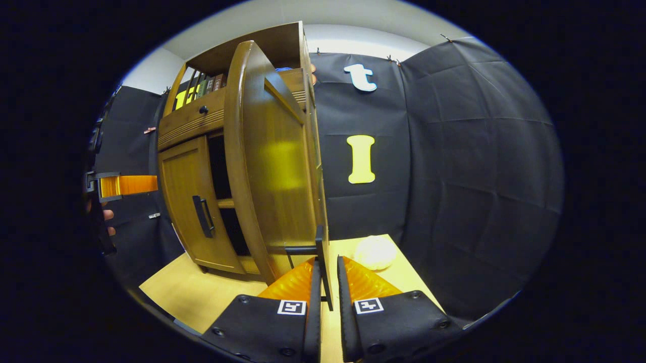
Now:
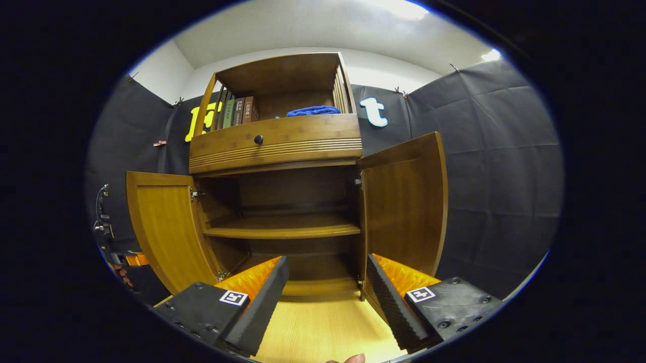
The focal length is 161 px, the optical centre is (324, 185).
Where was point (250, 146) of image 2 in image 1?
[198, 117]
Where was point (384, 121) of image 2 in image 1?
[373, 86]
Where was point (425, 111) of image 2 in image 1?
[419, 77]
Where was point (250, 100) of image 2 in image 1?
[219, 78]
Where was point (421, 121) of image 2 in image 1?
[415, 86]
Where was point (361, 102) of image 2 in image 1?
[345, 68]
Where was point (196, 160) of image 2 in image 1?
[162, 138]
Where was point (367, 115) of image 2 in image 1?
[351, 80]
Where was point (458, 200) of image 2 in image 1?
[458, 176]
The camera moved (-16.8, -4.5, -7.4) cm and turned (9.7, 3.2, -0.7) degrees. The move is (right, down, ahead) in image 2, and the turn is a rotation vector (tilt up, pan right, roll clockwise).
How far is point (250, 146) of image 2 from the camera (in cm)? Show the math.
In image 1: (198, 117)
Lens distortion: too large to triangulate
Depth by eye ~ 40.7 cm
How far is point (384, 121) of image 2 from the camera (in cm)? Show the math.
In image 1: (373, 86)
Lens distortion: too large to triangulate
Depth by eye ~ 106.3 cm
